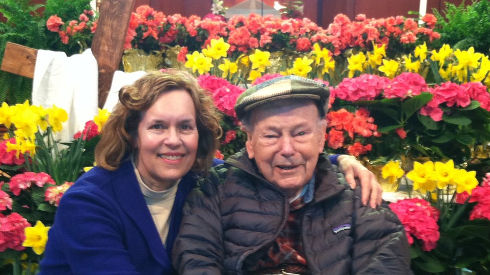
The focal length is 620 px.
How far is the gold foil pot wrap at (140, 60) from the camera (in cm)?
298.6
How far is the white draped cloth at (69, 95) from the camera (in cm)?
257.0
